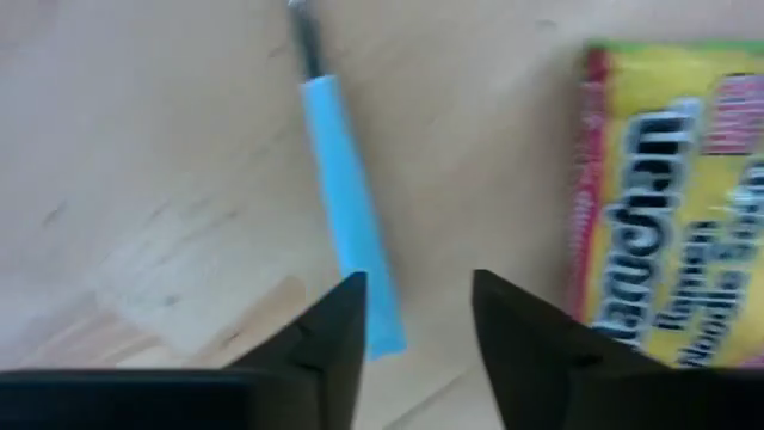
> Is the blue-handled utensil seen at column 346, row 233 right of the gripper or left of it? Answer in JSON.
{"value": "left"}
